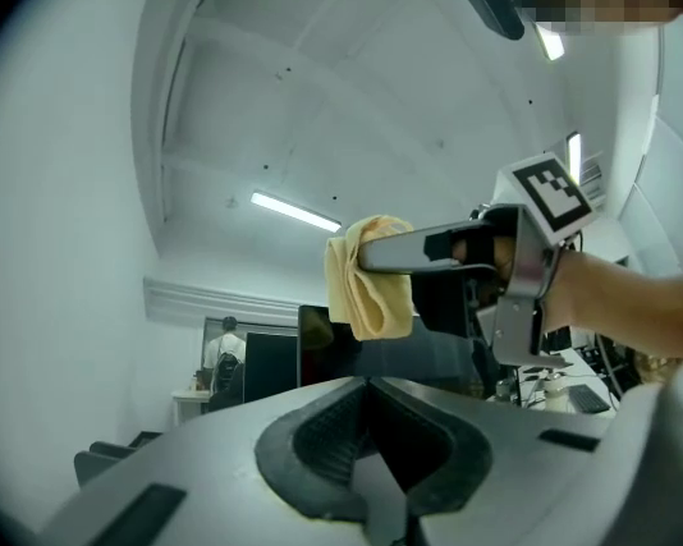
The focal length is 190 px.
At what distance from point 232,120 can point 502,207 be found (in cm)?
276.6

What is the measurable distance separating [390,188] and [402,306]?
302.8 cm

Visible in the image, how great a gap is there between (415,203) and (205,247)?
358.8cm

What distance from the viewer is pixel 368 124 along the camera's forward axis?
1.933m

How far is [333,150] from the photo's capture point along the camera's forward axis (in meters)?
2.236

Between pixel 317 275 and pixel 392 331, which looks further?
pixel 317 275

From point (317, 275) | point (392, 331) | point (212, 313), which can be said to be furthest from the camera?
point (317, 275)

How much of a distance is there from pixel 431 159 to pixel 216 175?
2993 millimetres

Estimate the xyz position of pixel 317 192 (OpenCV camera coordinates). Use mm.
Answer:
(-371, -1221, 2818)

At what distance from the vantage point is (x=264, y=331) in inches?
127.84

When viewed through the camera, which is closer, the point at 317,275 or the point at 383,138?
the point at 383,138

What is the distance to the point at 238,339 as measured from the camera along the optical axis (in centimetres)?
200.9

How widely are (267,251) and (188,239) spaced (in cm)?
138.5

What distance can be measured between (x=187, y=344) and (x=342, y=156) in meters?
3.424

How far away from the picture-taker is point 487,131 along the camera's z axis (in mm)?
1801

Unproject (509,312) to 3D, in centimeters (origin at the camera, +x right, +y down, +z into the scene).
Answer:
(12.0, 2.8, 10.7)

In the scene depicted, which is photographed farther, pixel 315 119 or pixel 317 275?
pixel 317 275

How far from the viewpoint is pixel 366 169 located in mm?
2492

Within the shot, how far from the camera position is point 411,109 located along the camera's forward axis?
173.6 centimetres

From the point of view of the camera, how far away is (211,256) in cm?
292.2

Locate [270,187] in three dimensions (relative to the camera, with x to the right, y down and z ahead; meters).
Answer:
(-1.054, -1.254, 2.660)

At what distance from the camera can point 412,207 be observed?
312.9 centimetres

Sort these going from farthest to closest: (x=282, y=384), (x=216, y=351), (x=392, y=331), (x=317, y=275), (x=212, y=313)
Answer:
(x=317, y=275) > (x=212, y=313) > (x=216, y=351) > (x=282, y=384) > (x=392, y=331)
